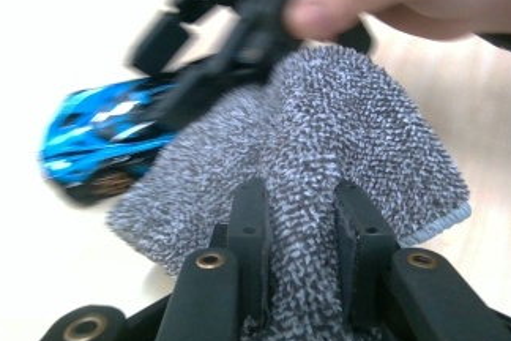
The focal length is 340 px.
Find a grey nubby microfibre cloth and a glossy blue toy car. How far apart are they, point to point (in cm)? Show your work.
Grey nubby microfibre cloth: at (314, 130), depth: about 9.1 cm
Glossy blue toy car: at (103, 144), depth: about 18.7 cm
Gap across the image: about 10.1 cm
Depth gap = 18.7 - 9.1 = 9.6 cm
Total distance = sqrt(gap across the image^2 + depth gap^2) = sqrt(10.1^2 + 9.6^2) = 13.9 cm
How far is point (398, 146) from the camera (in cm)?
9.9
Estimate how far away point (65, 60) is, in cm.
25.7
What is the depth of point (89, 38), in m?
0.273
